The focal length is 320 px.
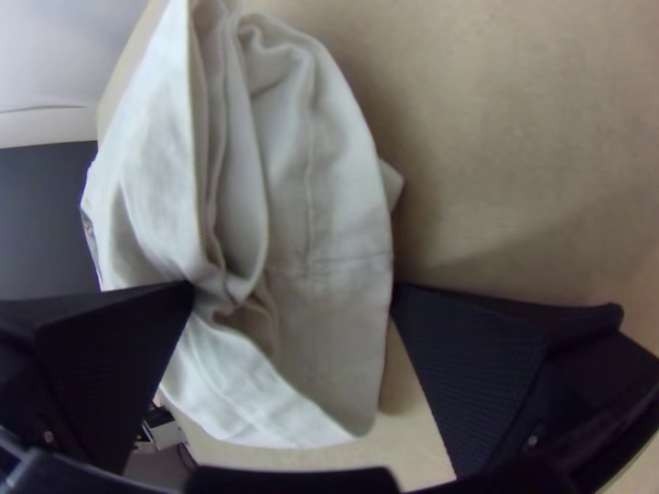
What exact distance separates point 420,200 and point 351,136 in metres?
0.031

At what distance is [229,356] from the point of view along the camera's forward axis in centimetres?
9.5

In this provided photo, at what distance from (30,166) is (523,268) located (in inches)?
67.80

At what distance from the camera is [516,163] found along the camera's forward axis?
0.072 metres

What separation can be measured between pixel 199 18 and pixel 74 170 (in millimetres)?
1617

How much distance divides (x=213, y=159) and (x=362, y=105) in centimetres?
5.3

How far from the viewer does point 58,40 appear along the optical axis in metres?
0.362

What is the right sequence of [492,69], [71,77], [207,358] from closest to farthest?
[492,69] < [207,358] < [71,77]

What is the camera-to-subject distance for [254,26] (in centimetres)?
7.5

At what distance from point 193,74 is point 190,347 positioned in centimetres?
8.7

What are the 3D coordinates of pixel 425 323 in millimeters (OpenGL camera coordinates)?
(27, -22, -85)

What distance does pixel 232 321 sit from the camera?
3.70 inches

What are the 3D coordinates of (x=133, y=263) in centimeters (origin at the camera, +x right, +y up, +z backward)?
(-6.8, -0.7, -9.5)

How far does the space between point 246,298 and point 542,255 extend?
8.5 centimetres

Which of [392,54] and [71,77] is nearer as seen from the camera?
[392,54]

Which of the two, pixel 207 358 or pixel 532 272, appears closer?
pixel 532 272

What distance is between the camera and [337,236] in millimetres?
87

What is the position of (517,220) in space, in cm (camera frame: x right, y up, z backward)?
(5.2, 0.6, -7.6)

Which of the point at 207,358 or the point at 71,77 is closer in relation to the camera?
the point at 207,358

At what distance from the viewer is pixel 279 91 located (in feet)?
0.256

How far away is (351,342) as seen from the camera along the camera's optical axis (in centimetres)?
9.9

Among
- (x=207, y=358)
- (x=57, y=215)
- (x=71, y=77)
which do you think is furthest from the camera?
(x=57, y=215)

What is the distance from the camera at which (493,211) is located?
0.261 feet
